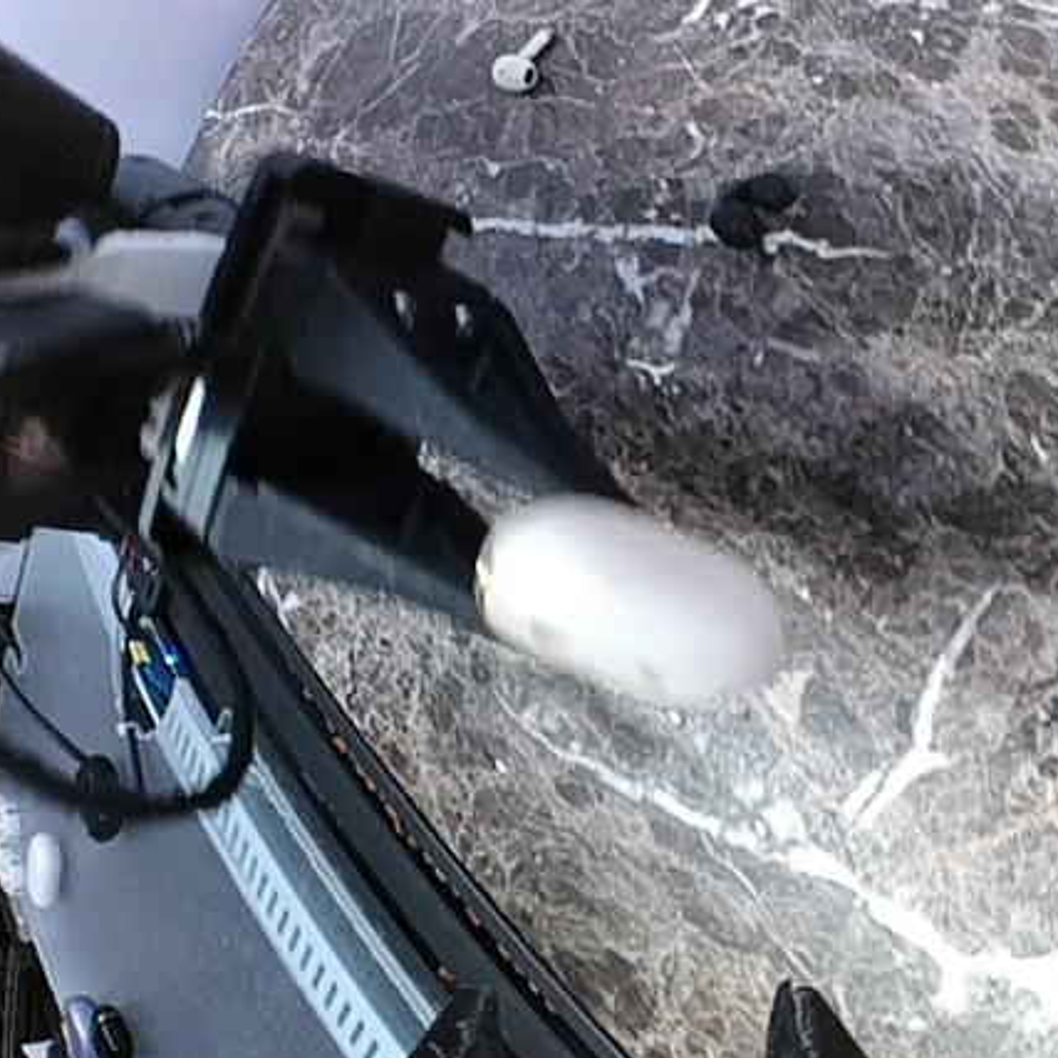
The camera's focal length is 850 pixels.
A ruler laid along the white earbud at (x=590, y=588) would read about 2 inches.
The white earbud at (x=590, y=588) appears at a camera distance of 5 inches.
